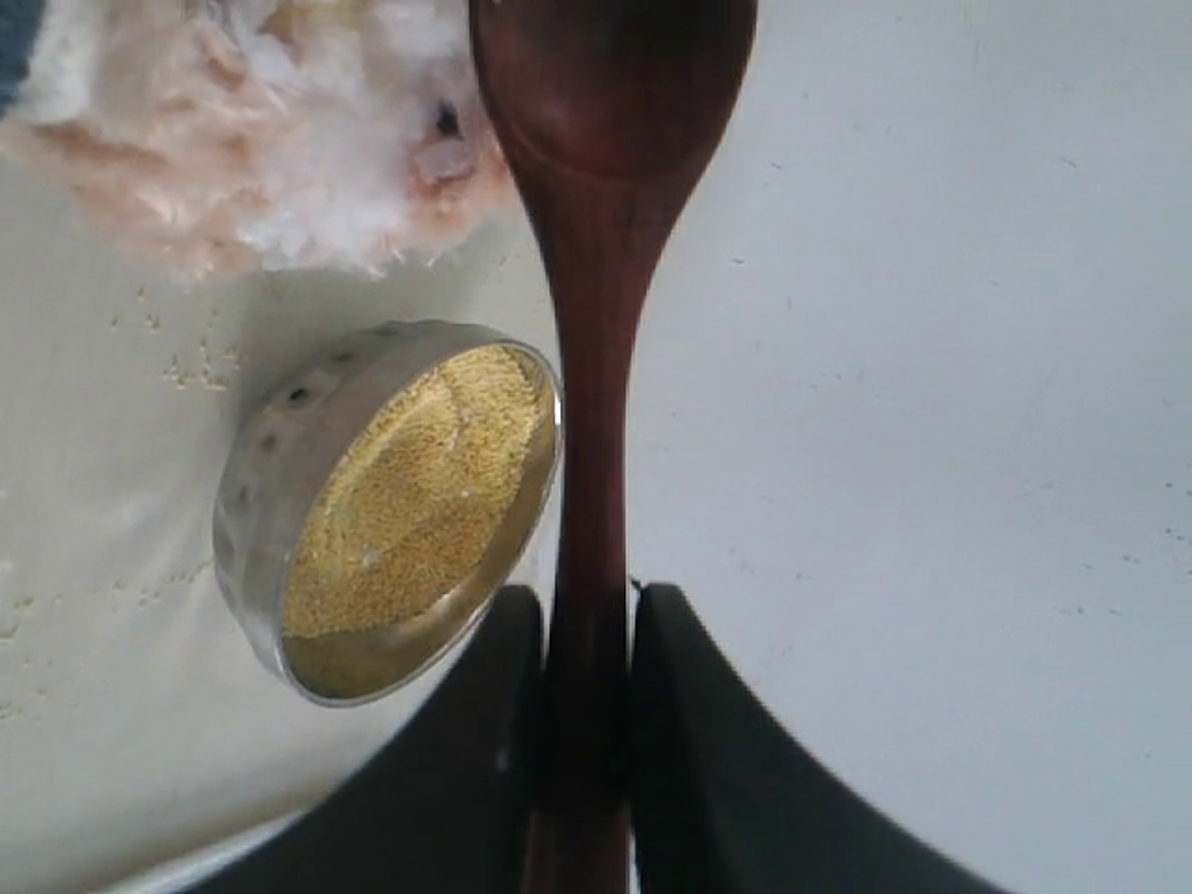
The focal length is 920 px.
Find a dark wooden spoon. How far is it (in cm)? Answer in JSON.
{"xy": [596, 352], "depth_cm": 10.9}
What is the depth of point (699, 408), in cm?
50.8
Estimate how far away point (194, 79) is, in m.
0.116
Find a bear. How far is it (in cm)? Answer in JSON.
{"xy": [241, 129], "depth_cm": 13.1}
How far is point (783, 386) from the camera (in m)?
0.485
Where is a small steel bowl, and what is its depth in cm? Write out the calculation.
Location: (261, 492)
Opposite edges: (270, 667), (484, 328)
Span in pixels = √((484 − 270)² + (667 − 328)²) = 401 px
Physical span ≈ 12.4 cm
Distance from the camera = focal length × physical span / span in pixels = 920 × 12.4 / 401 = 28.4 cm
